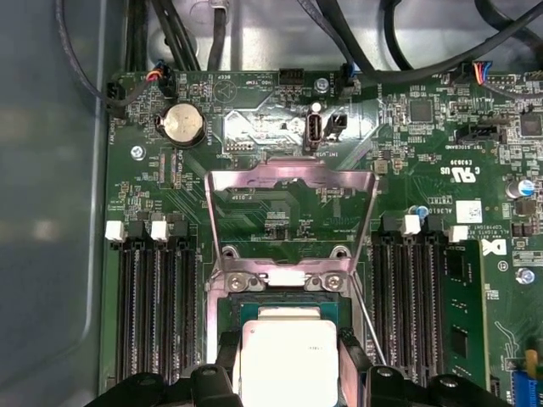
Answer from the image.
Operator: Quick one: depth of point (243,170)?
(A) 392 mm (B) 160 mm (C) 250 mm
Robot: (B) 160 mm
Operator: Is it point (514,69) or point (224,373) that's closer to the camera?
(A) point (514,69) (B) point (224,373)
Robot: (B) point (224,373)
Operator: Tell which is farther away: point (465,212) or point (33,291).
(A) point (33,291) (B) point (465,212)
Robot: (B) point (465,212)
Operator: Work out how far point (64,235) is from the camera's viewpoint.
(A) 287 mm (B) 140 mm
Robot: (B) 140 mm
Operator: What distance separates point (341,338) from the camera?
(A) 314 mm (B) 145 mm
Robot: (B) 145 mm
